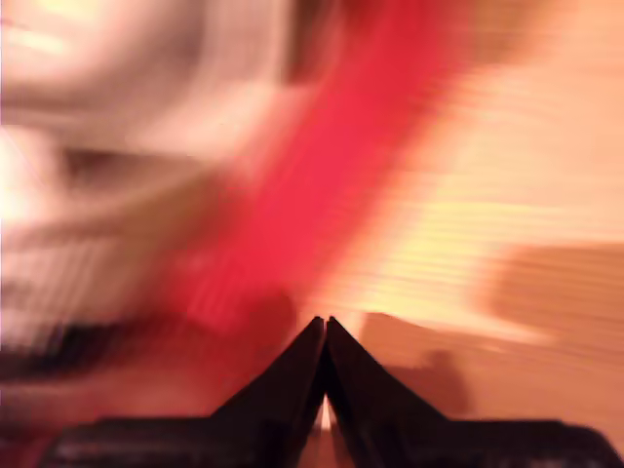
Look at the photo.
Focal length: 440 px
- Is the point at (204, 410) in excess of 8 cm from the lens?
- yes
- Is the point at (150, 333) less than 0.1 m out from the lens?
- no
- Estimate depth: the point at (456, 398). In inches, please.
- around 5.9 in
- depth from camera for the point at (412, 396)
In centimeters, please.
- around 8.6 cm
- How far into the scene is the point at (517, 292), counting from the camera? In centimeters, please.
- around 15.5 cm
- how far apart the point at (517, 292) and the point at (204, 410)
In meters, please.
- around 0.122 m
